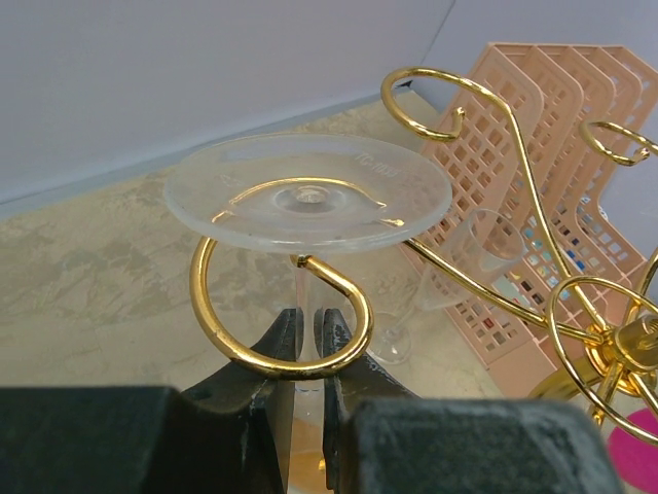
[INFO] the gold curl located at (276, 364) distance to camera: 8.8 cm.
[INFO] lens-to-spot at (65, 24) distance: 35.2 cm.
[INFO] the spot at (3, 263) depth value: 38.3 cm.
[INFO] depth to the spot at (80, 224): 43.3 cm.
